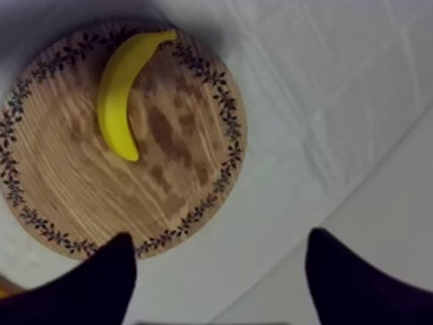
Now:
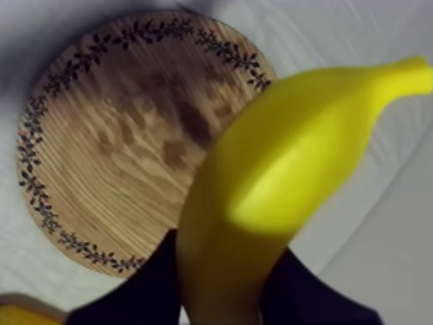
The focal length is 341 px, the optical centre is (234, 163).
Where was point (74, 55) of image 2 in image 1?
[64, 48]
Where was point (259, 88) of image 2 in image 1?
[223, 104]
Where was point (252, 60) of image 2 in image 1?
[220, 78]
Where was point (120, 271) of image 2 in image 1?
[71, 252]
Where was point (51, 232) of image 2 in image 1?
[15, 206]
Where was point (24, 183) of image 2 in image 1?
out of view
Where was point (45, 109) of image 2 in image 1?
[29, 92]
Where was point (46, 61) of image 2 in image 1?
[37, 48]
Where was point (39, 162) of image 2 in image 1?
[15, 140]
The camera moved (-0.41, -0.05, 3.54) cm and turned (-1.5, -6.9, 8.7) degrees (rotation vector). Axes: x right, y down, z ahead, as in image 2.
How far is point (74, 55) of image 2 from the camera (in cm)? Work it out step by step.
In image 1: (64, 48)
Lens distortion: too large to triangulate
Depth ~ 26.4 cm
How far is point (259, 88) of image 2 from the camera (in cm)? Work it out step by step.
In image 1: (223, 104)
Lens distortion: small
Without the rotation = (223, 104) rotated by (1.5, 6.9, -8.7) degrees = (254, 94)
Disparity in y = 94 - 88 = 6 px, too small to triangulate
Depth ~ 35.8 cm
